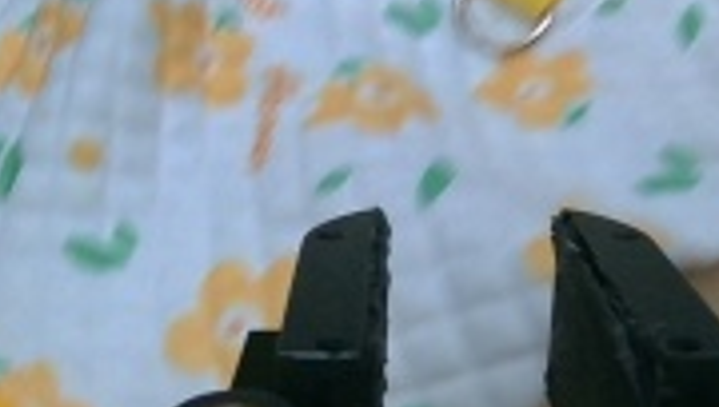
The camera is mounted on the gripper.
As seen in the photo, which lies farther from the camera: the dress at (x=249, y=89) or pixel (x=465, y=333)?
The dress at (x=249, y=89).
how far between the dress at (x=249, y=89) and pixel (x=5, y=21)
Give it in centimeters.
7.0 centimeters.
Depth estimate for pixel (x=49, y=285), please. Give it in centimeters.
19.3 centimeters.
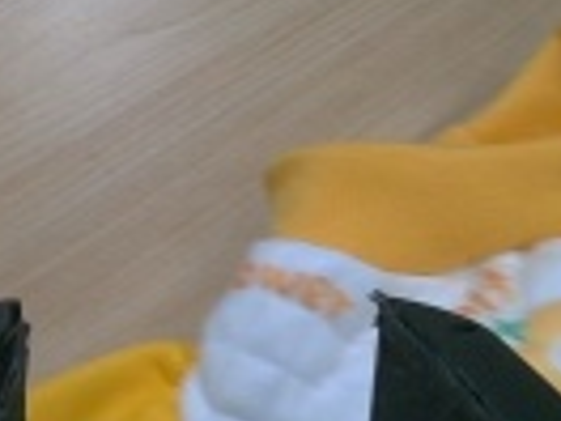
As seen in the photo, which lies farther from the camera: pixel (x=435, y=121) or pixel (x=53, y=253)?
Pixel (x=435, y=121).
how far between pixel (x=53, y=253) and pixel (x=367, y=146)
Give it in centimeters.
7.5 centimeters.
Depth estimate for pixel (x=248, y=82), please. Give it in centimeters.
24.7 centimeters.
